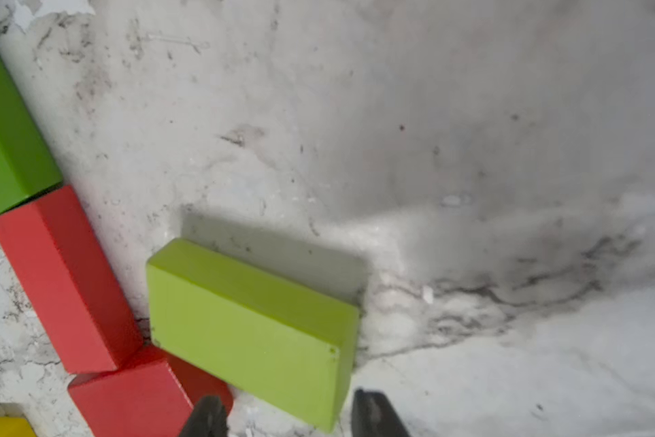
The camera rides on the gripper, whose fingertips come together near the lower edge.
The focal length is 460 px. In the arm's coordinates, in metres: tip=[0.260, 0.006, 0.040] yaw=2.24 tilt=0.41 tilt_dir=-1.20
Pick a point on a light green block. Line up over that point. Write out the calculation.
Light green block: at (264, 332)
Going straight down, the gripper lands at: (311, 362)
Offset right in the picture ≈ -0.013 m
Offset up in the picture ≈ 0.003 m
Picture right, in the arm's axes = (cos(yaw), sin(yaw)) = (cos(2.24), sin(2.24)) = (-0.620, 0.784)
Picture up, in the arm's axes = (-sin(yaw), cos(yaw)) = (-0.784, -0.620)
Move = offset right × picture right + offset up × picture up = -0.013 × (-0.620, 0.784) + 0.003 × (-0.784, -0.620) = (0.006, -0.012) m
Goal = tip + move = (0.260, 0.006) + (0.006, -0.012) = (0.266, -0.006) m
Length of the move = √(0.006² + (-0.012)²) = 0.013 m
Lined up already (within 0.02 m)? 0.013 < 0.02, so yes
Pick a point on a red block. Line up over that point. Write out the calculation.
Red block: at (46, 233)
Going straight down, the gripper lands at: (311, 362)
Offset right in the picture ≈ -0.092 m
Offset up in the picture ≈ 0.011 m
Picture right, in the arm's axes = (cos(yaw), sin(yaw)) = (cos(2.24), sin(2.24)) = (-0.620, 0.784)
Picture up, in the arm's axes = (-sin(yaw), cos(yaw)) = (-0.784, -0.620)
Move = offset right × picture right + offset up × picture up = -0.092 × (-0.620, 0.784) + 0.011 × (-0.784, -0.620) = (0.048, -0.079) m
Goal = tip + move = (0.260, 0.006) + (0.048, -0.079) = (0.308, -0.073) m
Length of the move = √(0.048² + (-0.079)²) = 0.092 m
Lined up already (within 0.02 m)? 0.092 ≥ 0.02, so no
